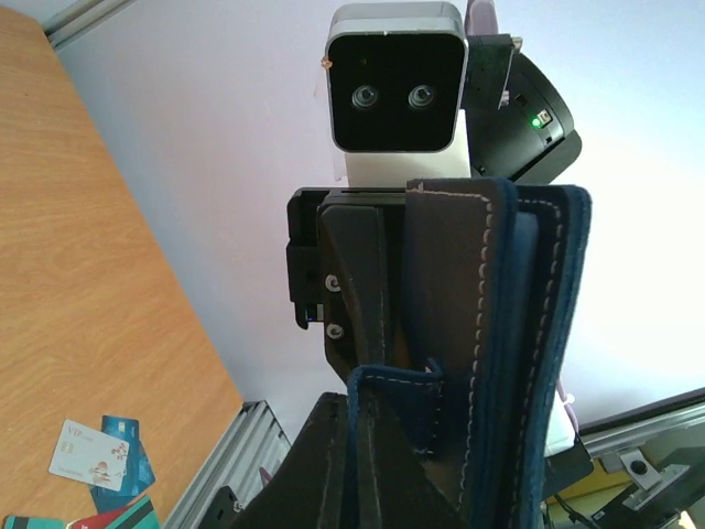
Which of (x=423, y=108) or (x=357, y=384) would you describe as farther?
(x=423, y=108)

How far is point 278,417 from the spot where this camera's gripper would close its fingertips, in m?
0.80

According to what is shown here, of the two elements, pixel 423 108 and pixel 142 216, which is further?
pixel 142 216

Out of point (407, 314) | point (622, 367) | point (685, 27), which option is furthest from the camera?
point (622, 367)

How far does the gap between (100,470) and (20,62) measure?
55.1 centimetres

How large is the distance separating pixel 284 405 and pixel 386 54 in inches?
30.88

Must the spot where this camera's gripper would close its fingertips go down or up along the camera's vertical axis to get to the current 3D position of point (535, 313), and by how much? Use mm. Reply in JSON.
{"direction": "up", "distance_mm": 25}

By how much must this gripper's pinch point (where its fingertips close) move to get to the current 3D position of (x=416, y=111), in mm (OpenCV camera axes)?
(23, -85, 51)

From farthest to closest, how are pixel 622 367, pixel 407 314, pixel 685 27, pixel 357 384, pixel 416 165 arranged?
pixel 622 367, pixel 685 27, pixel 416 165, pixel 407 314, pixel 357 384

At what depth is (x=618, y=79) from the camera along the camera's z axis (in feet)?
2.09

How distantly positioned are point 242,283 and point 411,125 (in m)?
0.66

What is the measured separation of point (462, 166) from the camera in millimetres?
164

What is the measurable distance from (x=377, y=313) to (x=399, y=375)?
38 mm

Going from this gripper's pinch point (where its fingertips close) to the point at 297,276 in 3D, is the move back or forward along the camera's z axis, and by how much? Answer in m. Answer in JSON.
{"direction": "forward", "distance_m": 0.084}

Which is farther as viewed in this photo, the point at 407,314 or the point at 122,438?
the point at 122,438

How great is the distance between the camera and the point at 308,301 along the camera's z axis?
18.3 cm

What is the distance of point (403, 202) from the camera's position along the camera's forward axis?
149 millimetres

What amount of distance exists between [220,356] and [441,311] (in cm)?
77.6

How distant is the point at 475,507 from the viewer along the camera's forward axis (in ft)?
0.27

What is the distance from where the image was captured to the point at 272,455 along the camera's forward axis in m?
0.78

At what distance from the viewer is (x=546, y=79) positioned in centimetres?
21.0

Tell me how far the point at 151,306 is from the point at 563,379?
0.70m

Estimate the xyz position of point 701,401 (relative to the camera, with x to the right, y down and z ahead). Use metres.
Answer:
(0.596, 0.238, 0.724)

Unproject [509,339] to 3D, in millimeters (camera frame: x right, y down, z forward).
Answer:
(29, 14, 76)

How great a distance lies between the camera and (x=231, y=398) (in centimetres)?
73.6

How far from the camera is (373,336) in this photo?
0.408 ft

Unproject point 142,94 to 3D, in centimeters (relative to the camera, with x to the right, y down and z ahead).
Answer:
(-34.3, -27.7, 71.1)
